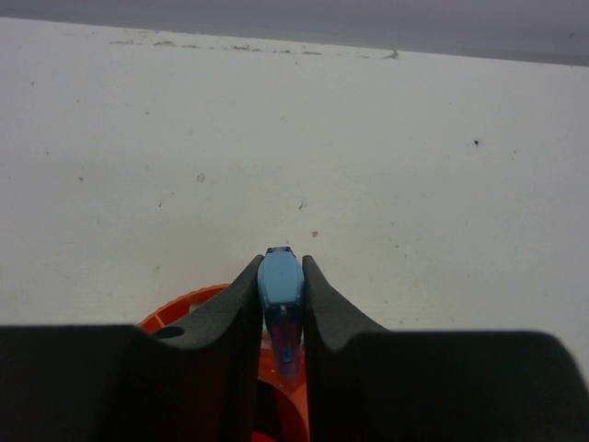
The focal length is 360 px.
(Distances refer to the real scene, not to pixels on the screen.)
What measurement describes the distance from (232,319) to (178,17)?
0.387 metres

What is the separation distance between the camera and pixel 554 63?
16.14 inches

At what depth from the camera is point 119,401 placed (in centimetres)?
3.4

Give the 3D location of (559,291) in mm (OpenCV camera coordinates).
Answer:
(223, 58, 306)

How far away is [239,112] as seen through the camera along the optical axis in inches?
13.13

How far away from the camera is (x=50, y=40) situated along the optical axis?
33.9 cm

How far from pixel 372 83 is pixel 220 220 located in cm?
20.7

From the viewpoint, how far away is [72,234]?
280 millimetres

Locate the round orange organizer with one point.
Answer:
[179,312]

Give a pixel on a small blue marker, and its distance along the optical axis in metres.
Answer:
[280, 287], 0.115 metres

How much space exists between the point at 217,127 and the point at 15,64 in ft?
0.641

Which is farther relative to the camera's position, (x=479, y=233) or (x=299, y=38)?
(x=299, y=38)

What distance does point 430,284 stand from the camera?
0.297m

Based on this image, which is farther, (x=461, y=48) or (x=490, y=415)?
(x=461, y=48)

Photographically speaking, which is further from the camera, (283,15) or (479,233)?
(283,15)

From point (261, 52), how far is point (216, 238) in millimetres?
198

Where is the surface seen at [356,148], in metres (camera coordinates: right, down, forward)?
(0.052, -0.070, 0.333)

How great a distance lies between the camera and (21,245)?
0.896 ft

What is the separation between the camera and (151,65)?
0.341 meters
